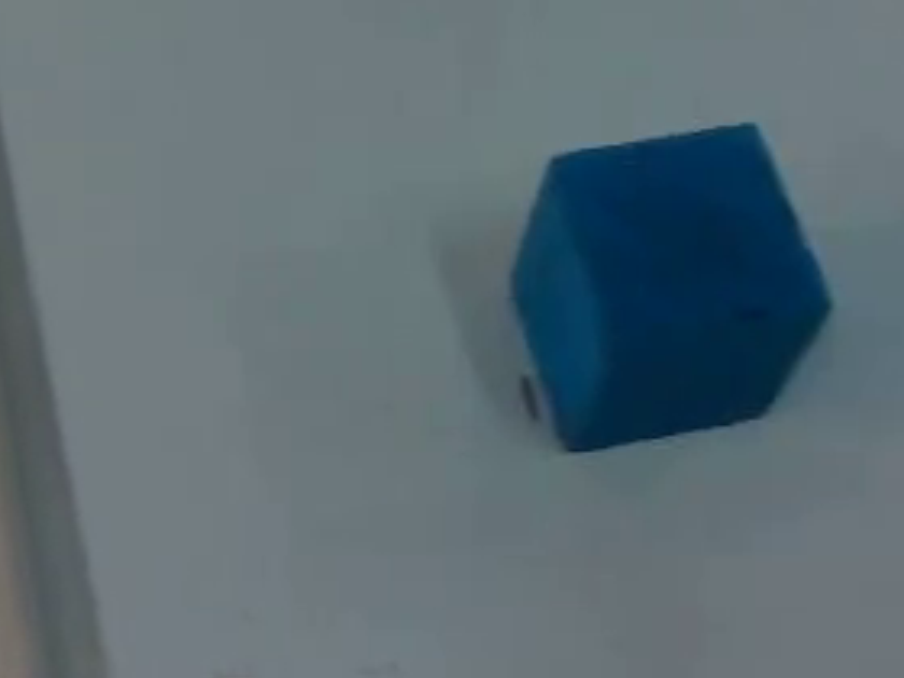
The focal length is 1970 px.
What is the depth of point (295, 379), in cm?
44.8
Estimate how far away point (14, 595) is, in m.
0.412
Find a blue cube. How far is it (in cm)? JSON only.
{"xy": [666, 276], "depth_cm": 41.2}
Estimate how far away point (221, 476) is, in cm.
43.2
